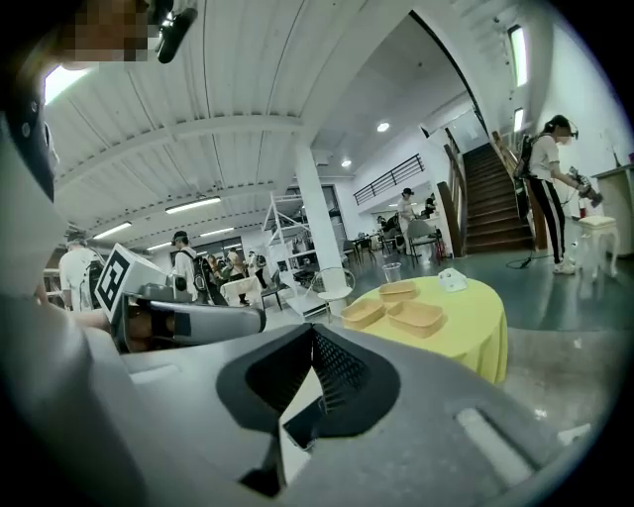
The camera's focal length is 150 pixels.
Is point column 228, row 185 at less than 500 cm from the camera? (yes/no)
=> yes
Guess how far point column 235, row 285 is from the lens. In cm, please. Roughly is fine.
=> 297 cm
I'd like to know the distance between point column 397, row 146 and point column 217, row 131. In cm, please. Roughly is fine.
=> 731 cm
